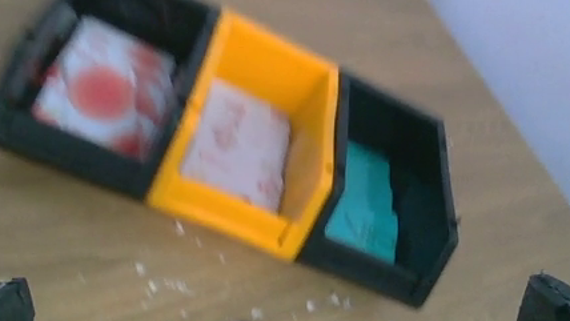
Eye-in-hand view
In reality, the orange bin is 4.8 in wide.
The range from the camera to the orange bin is 19.1 in.
